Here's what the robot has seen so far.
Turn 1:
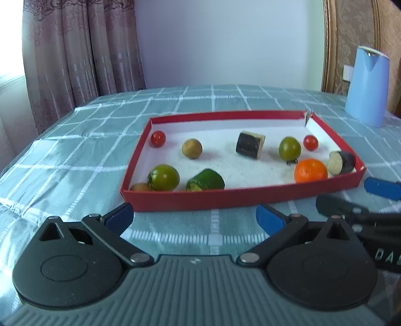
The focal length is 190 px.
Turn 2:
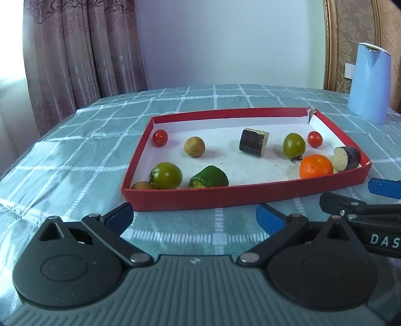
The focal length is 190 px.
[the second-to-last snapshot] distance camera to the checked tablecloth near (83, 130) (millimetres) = 403
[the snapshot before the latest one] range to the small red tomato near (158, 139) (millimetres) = 303
